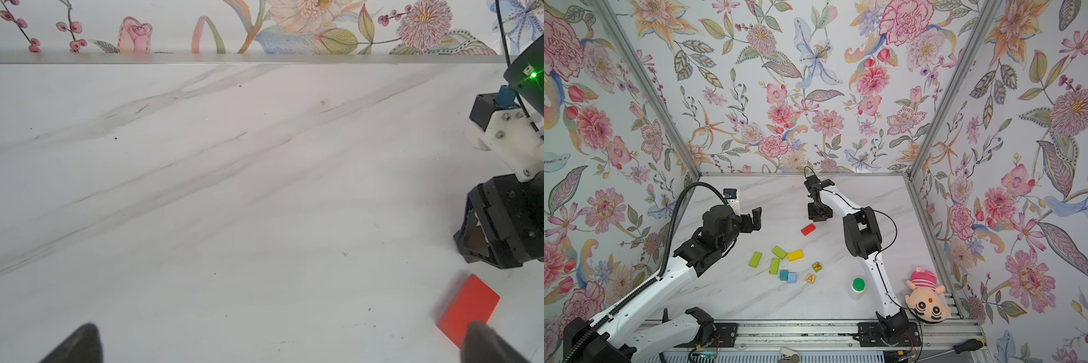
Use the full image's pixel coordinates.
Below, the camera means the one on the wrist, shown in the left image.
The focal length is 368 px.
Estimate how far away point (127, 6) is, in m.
0.511
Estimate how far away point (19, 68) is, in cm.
49.0
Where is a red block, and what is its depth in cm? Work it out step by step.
Pixel: (468, 308)
Edges: (448, 337), (487, 285)
Span in pixels = √((487 − 448)² + (337 − 285)²) = 65 px
Actual span ≈ 6.1 cm
Depth = focal length × actual span ÷ span in pixels = 368 × 6.1 ÷ 65 = 34.5 cm
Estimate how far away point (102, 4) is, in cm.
50.5
